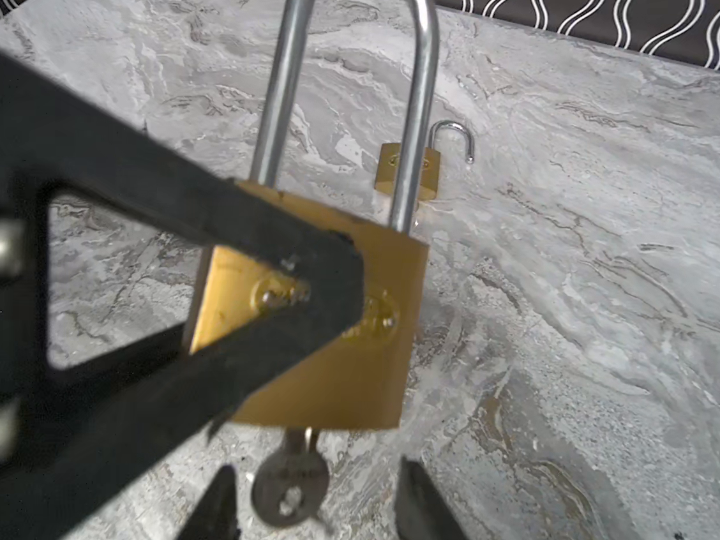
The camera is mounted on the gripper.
gripper move toward the padlock at (345, 376) = Right: 0.7 cm, up: 1.9 cm, forward: 1.2 cm
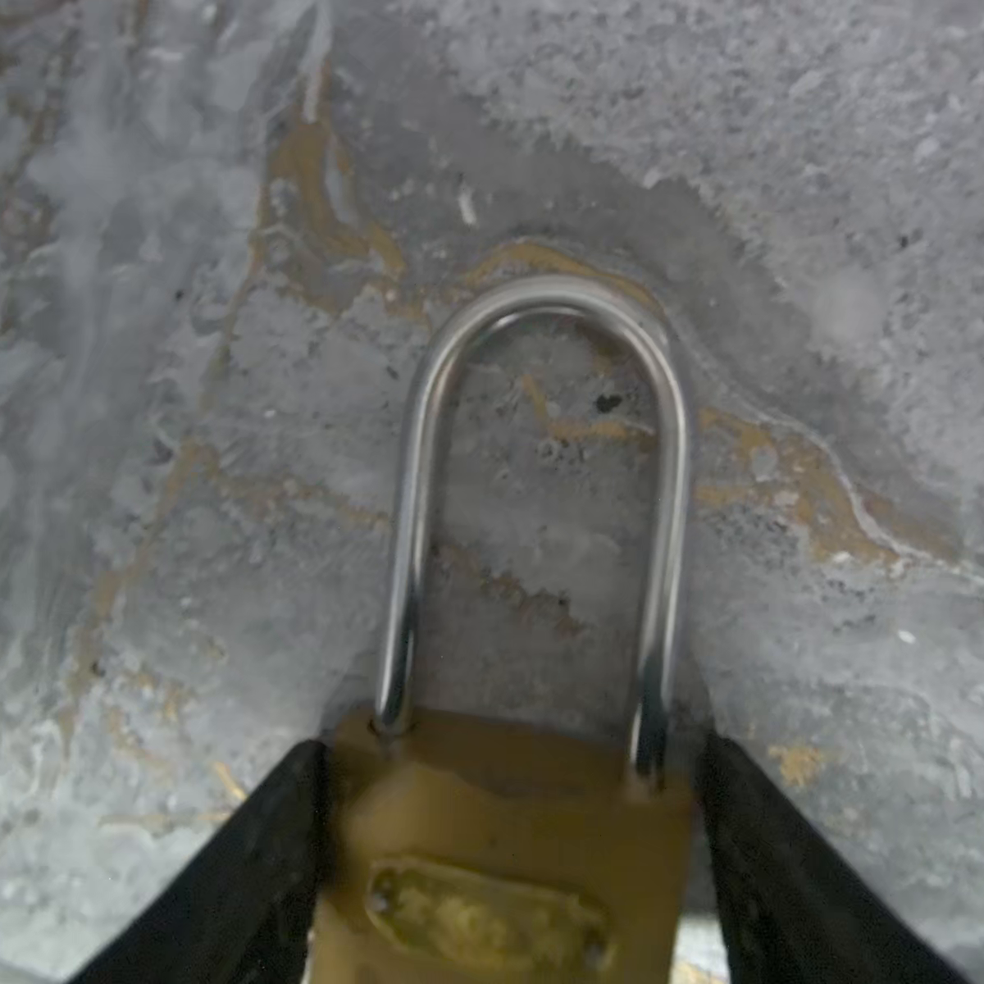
gripper move toward the long steel shackle at (545, 298) = Right: 0.6 cm, up: 6.9 cm, forward: 3.4 cm
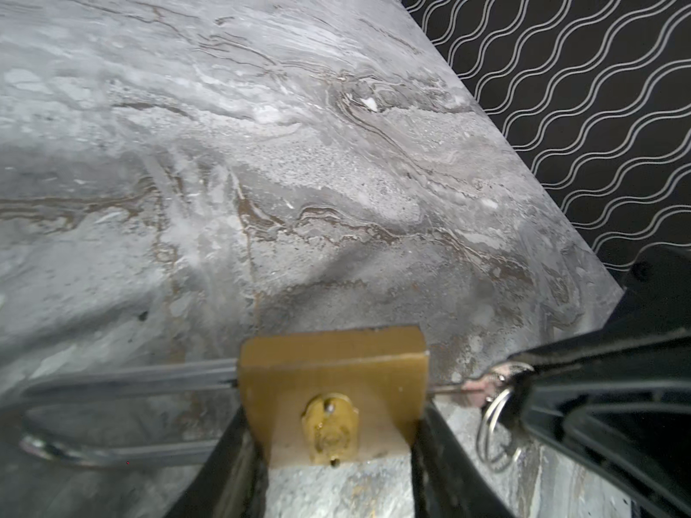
gripper move toward the steel shackle at (83, 452) = Left: 8.6 cm, down: 1.5 cm, back: 0.3 cm
